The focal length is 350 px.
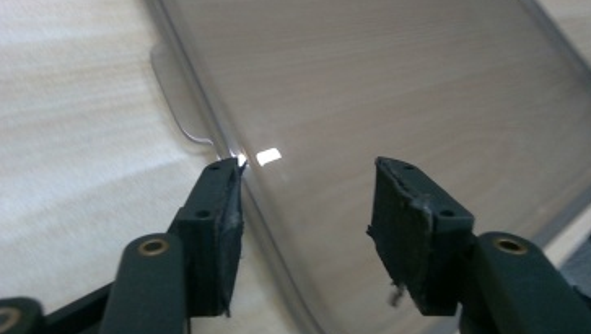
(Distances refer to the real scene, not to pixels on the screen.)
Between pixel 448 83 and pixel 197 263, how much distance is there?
0.753 feet

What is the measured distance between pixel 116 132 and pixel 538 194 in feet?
0.848

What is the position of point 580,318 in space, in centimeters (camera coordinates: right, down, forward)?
(4.1, 2.2, 5.3)

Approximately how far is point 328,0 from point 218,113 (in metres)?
0.117

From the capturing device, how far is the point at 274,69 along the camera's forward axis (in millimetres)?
184

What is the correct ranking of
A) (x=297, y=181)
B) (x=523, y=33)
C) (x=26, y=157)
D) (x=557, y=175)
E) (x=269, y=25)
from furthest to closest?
(x=523, y=33) → (x=557, y=175) → (x=269, y=25) → (x=297, y=181) → (x=26, y=157)

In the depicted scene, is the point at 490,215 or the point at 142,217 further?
the point at 490,215

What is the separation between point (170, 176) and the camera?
140 mm

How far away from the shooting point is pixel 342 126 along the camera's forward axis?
0.626ft

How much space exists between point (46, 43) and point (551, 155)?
1.053 ft

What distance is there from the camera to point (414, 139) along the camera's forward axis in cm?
21.1

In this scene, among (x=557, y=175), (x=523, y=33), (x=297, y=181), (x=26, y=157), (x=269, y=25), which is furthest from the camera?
(x=523, y=33)

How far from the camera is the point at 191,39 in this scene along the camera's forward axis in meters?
0.168

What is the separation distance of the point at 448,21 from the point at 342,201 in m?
0.194

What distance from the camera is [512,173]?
0.240 metres

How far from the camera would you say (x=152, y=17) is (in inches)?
6.44

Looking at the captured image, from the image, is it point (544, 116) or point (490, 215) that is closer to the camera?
point (490, 215)

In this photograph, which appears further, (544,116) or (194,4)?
(544,116)

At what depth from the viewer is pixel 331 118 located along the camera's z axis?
0.189 m

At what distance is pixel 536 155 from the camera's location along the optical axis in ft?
0.853

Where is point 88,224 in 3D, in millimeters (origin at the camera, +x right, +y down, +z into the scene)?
(-73, 20, 122)

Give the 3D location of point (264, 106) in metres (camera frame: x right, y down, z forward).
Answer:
(-0.015, -0.030, 0.173)

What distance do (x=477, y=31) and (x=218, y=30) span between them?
22.5 cm
